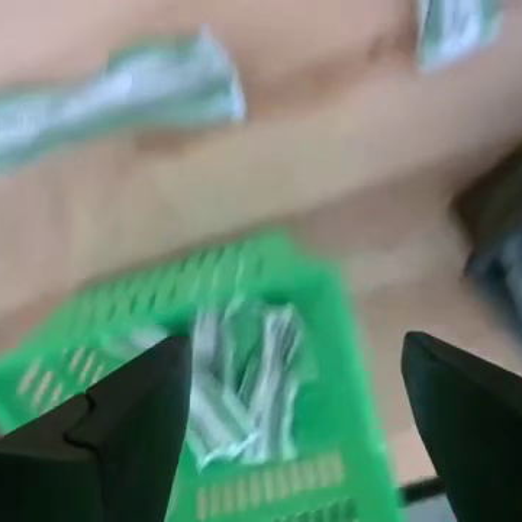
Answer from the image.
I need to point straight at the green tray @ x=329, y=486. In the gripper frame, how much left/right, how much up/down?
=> right 2.6 cm, down 11.5 cm
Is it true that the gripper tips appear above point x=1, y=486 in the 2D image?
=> yes
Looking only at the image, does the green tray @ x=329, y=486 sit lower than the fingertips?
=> yes
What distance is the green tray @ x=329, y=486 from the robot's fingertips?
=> 13.8 cm
